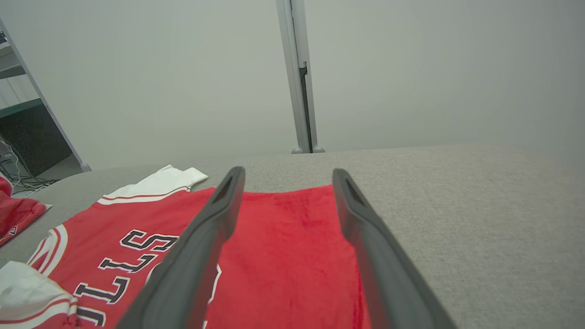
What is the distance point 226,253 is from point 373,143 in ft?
1.948

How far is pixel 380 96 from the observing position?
629 millimetres

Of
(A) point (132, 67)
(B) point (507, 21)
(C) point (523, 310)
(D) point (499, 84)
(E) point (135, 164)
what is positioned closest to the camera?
(C) point (523, 310)

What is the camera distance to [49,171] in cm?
160.9

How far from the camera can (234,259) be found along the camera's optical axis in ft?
0.703

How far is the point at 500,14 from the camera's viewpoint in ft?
1.605

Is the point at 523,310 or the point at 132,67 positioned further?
the point at 132,67

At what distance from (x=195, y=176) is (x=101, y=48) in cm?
69.0

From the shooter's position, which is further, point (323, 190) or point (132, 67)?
point (132, 67)

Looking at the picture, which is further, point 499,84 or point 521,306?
point 499,84

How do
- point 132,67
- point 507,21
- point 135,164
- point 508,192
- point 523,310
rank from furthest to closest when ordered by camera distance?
point 135,164
point 132,67
point 507,21
point 508,192
point 523,310

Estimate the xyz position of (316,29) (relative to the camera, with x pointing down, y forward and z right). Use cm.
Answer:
(-34.0, 57.8, 6.4)

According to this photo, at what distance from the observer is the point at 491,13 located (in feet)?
1.618

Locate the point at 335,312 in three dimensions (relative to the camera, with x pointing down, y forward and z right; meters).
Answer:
(0.116, 0.169, 0.033)

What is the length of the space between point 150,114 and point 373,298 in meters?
0.928

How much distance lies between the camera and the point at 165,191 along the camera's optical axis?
353 mm

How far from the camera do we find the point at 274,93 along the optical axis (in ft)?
2.235

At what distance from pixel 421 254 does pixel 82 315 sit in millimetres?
314

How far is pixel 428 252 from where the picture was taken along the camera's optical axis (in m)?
0.203

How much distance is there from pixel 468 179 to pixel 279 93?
527mm

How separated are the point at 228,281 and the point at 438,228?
0.690ft

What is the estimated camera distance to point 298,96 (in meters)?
0.676

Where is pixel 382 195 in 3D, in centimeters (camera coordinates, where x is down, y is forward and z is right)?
(4.3, 27.9, 11.3)
